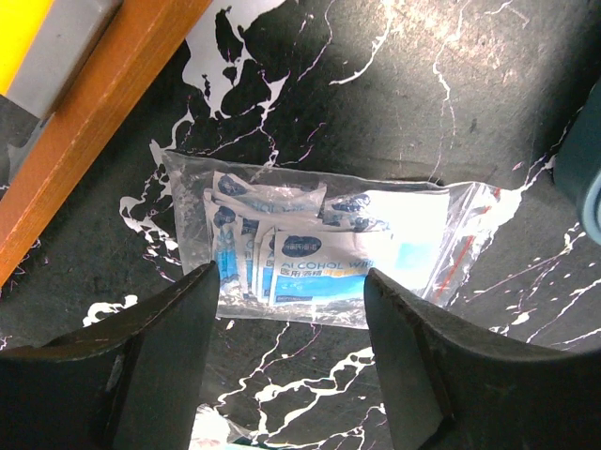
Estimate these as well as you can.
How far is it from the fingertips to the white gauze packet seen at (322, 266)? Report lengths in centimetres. About 1.5cm from the white gauze packet seen at (322, 266).
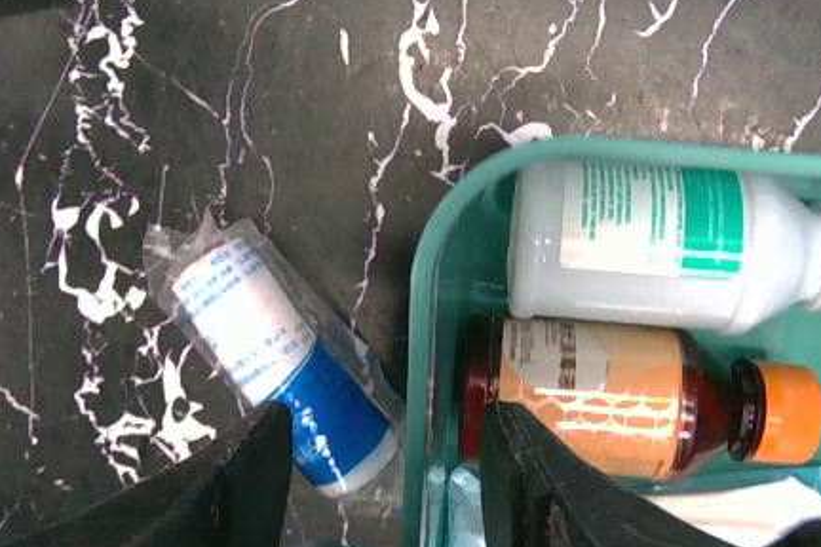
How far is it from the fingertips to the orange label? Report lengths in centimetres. About 7.7cm from the orange label.
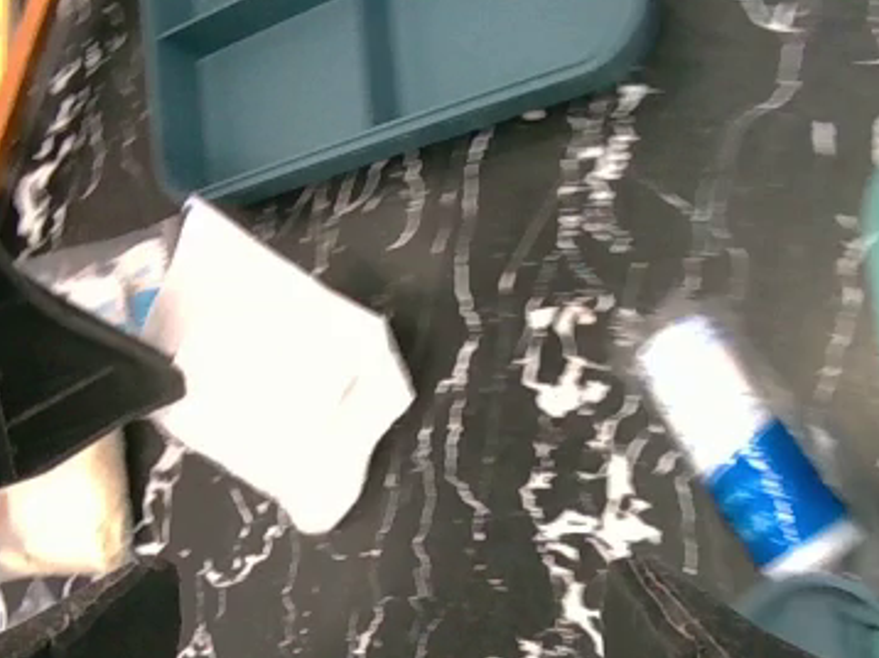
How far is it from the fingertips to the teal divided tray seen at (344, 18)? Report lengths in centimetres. About 31.1cm from the teal divided tray seen at (344, 18).
